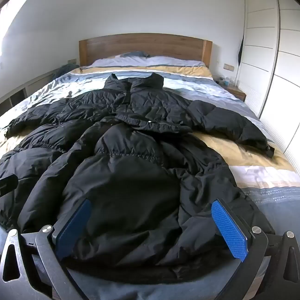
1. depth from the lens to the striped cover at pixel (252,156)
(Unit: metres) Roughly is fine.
Somewhere near 0.36 m.
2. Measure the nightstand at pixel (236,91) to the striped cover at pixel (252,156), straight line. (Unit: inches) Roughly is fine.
Estimated: 63 in.
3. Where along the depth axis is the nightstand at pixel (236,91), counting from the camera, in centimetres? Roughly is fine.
It's roughly 149 cm from the lens.
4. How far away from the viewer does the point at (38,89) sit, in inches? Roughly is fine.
Roughly 55 in from the viewpoint.
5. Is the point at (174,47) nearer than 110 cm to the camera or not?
No
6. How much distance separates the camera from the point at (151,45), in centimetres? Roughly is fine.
Roughly 154 cm from the viewpoint.
